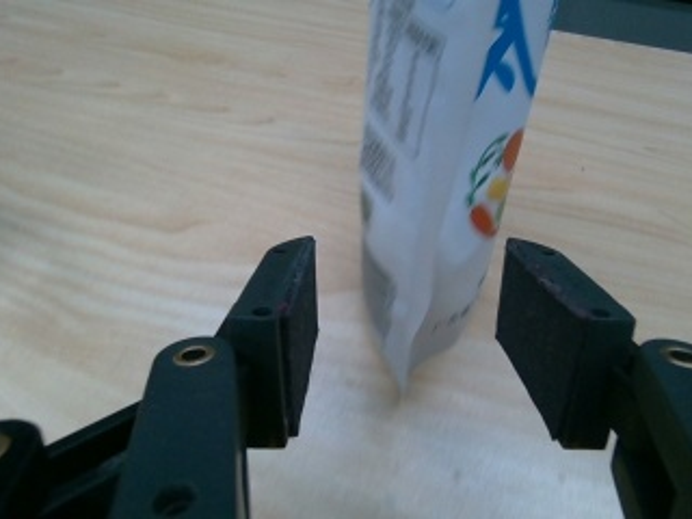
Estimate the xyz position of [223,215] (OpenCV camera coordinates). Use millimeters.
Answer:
(-59, -21, 230)

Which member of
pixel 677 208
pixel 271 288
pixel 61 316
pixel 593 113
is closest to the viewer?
pixel 271 288

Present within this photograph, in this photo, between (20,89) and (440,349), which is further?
(20,89)

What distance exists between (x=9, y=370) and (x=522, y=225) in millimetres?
219

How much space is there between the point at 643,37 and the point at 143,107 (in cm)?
146.9

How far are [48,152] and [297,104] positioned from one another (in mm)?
144

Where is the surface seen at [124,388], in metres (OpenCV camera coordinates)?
(-0.077, 0.045, 0.167)

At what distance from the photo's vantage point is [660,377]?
2.39 inches

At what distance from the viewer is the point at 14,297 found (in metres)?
0.20

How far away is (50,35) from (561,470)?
45.4 centimetres

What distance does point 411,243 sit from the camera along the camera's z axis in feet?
0.41

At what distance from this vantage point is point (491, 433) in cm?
15.3

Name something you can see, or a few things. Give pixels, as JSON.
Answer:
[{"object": "pouch", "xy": [444, 163]}]

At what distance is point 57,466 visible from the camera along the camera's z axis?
63 mm

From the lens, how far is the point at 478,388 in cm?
16.5

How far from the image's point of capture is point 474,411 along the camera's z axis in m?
0.16

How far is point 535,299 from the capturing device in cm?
8.7

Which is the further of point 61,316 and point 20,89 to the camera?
point 20,89
